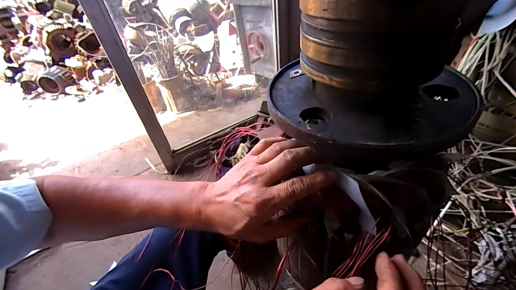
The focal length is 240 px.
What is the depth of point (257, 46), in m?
1.441
